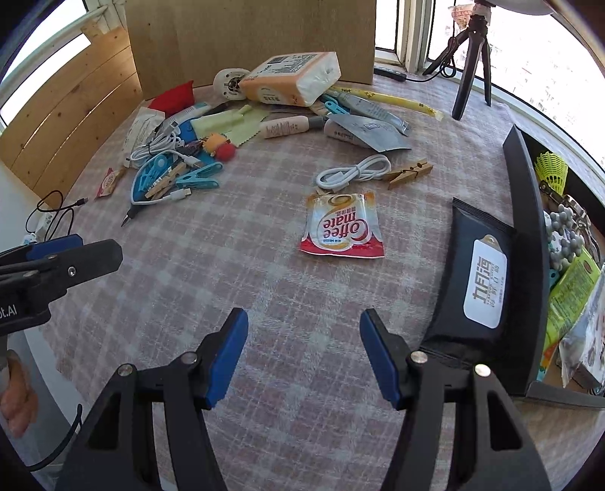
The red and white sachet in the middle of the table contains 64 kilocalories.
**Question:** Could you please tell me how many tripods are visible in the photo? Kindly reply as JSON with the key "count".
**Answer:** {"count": 1}

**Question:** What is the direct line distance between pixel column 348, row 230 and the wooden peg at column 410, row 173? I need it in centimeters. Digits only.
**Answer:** 8.5

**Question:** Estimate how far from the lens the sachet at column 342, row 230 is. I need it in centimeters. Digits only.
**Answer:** 18.1

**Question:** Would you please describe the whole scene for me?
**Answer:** A table with a checked cloth stands by some windows, with a pile of assorted small items such as cables, clips and packets towards the back. A red and white sachet lies near the middle, and a black pack with a white label rests beside a dark tray of objects on the right. Black robotic grippers reach in from the bottom and the left, and part of a person's hand shows at the left edge.

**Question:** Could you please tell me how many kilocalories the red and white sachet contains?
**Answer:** The red and white sachet contains 64 kilocalories.

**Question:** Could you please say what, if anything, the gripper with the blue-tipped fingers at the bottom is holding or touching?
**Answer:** Nothing; it's empty.

